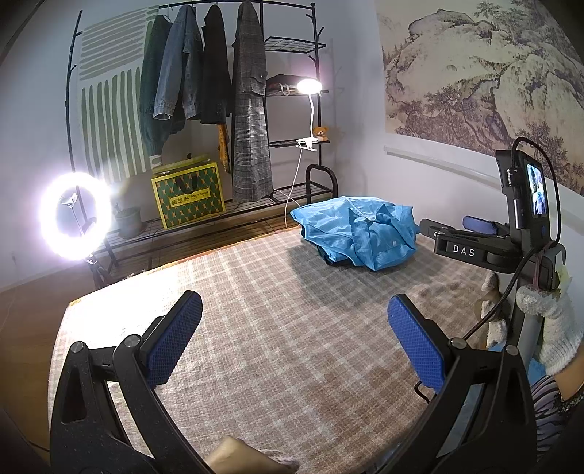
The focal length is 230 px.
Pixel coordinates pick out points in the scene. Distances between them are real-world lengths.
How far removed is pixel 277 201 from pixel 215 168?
417mm

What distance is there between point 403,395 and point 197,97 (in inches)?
42.44

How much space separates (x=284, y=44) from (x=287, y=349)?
1377mm

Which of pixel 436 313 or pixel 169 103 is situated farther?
pixel 169 103

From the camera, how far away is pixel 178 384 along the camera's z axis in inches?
10.80

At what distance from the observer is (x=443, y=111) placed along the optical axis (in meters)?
0.815

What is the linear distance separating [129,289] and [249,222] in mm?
1083

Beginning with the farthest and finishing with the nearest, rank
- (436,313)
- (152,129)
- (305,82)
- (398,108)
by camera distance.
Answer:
(398,108), (305,82), (152,129), (436,313)

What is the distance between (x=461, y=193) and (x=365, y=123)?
808 mm

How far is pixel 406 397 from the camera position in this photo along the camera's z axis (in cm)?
24.0

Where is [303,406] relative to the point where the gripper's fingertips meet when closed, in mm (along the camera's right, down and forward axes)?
(17, 224, 122)

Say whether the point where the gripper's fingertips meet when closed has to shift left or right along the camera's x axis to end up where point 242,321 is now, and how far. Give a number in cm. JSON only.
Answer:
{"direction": "left", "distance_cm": 9.8}

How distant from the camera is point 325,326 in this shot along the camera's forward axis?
39.3 cm

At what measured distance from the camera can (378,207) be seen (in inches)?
25.20

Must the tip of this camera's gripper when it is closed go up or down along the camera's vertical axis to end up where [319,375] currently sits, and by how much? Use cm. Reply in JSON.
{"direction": "down", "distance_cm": 19.6}

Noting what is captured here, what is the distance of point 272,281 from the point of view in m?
0.520

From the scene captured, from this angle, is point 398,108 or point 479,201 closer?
point 479,201

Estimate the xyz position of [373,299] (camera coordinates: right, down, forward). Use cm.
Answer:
(17.3, 15.0, 44.5)

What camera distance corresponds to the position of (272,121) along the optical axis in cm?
148.5

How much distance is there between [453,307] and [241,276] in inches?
20.24

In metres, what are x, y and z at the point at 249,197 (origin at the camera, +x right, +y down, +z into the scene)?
(-0.195, -0.147, 1.001)

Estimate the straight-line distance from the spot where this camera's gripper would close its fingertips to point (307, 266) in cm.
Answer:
44.0

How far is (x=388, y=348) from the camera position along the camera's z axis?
33.0cm

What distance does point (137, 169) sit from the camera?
2.853 feet

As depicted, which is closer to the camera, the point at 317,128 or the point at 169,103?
the point at 169,103

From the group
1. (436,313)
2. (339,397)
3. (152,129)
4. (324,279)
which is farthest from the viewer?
(152,129)

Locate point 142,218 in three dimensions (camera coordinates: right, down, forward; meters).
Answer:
(-0.861, -0.066, 1.081)
